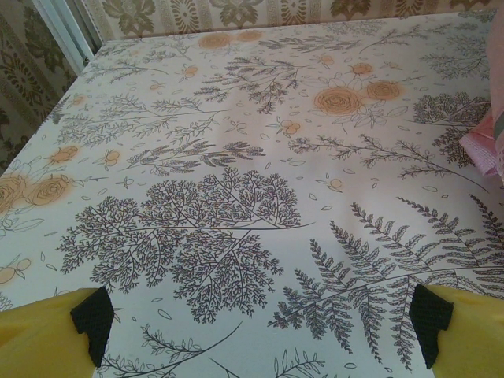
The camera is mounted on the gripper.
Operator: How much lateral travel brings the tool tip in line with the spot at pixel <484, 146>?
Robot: Maybe 13.9 cm to the right.
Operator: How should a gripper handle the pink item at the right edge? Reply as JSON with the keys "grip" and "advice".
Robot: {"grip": "gentle", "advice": "Pinch a loose fold and lift slowly so it does not snag or drag."}
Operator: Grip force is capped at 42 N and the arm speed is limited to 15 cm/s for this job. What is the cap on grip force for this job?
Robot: The grip force is capped at 42 N.
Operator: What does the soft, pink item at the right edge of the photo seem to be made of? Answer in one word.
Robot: Fabric
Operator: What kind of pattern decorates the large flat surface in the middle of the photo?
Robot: It has dark fern and leafy sprig drawings with orange flowers on a pale background.
